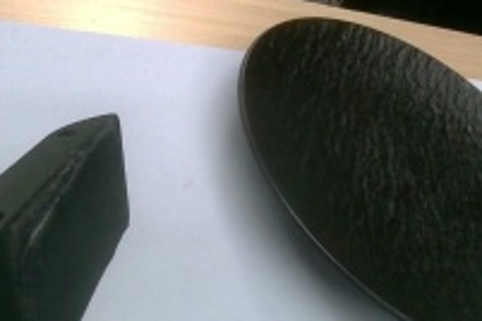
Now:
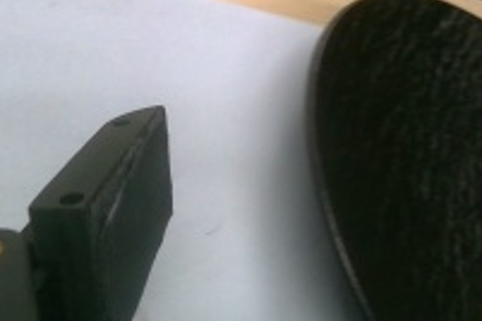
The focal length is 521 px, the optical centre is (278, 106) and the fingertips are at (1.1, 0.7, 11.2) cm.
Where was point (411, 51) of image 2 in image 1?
[319, 58]
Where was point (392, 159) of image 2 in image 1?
[309, 130]
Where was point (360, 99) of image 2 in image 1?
[281, 93]
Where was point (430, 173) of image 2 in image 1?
[341, 138]
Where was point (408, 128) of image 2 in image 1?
[322, 110]
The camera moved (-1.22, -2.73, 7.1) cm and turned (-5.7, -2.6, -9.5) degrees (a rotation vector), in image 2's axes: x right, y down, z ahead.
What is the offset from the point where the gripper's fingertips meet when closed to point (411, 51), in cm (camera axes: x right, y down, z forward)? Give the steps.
In image 1: (319, 58)
Lens distortion: small
With the camera's turn undone = (319, 58) rotated by (5.7, 2.6, 9.5) degrees = (355, 15)
Shift in x = 355 − 411 = -56 px
Pixels from centre = 355 − 278 = 77 px
Depth = (focal length × move right − pixels from centre × move ahead) / shift = (521 × (-1.22) − 77 × 7.1) / (-56) = (-635.62 − 546.7) / (-56) = -1182.32 / (-56) = 21.1 cm
Right of the camera = (x − centre x) × depth / focal length = (411 − 278) × 21.1 / 521 = 5.4 cm
Down from the camera = (y − centre y) × depth / focal length = (51 − 106) × 21.1 / 521 = -2.2 cm
Offset = (right, down, depth) − fingertips = (5.4, -2.2, 21.1) − (1.1, 0.7, 11.2) = (4.3, -2.9, 9.9) cm
Between the fingers? no
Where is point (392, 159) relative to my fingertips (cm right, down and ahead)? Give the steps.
In image 1: (309, 130)
Lens distortion: small
With the camera's turn undone = (309, 130) rotated by (5.7, 2.6, 9.5) degrees = (333, 85)
Shift in y = 85 − 159 = -74 px
Pixels from centre = 85 − 106 = -21 px
Depth = (focal length × move down − pixels from centre × move ahead) / shift = (521 × (-2.73) − (-21) × 7.1) / (-74) = (-1422.33 − (-149.1)) / (-74) = -1273.23 / (-74) = 17.2 cm
Right of the camera = (x − centre x) × depth / focal length = (392 − 278) × 17.2 / 521 = 3.8 cm
Down from the camera = (y − centre y) × depth / focal length = (159 − 106) × 17.2 / 521 = 1.7 cm
Offset = (right, down, depth) − fingertips = (3.8, 1.7, 17.2) − (1.1, 0.7, 11.2) = (2.7, 1.0, 6.0) cm
Between the fingers? no
